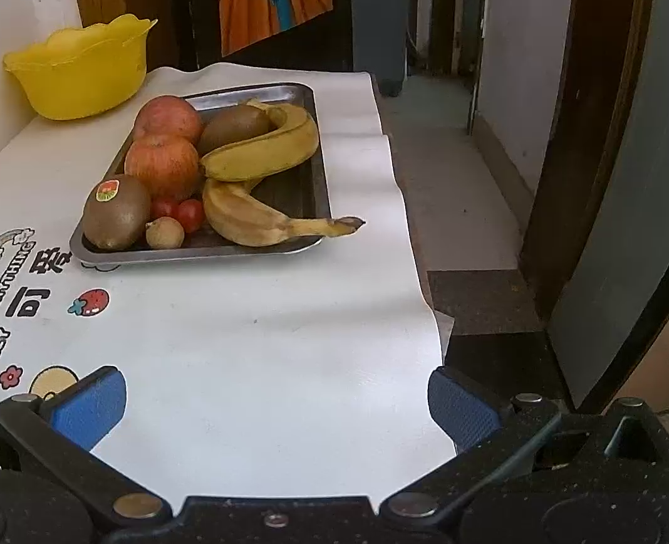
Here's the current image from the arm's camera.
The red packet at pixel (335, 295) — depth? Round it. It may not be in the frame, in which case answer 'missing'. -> missing
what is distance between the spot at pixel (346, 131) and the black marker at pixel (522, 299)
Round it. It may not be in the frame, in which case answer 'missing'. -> missing
Find an empty yellow bowl. Give the pixel, then the depth in inches. It may not be in the frame, in which case answer 'missing'. -> (81, 74), 18 inches
how far is it the spot at pixel (560, 245) to the steel tray at pixel (322, 190)
Round it. It may not be in the frame, in which case answer 'missing'. -> 32 inches.
what is distance of the spot at pixel (269, 436) to the camera
Round it. -> 9 inches.
how about the small brown fruit at pixel (165, 234), is it farther than 7.3 inches from the camera
Answer yes or no. It may not be in the frame, in which case answer 'missing'. -> Yes.
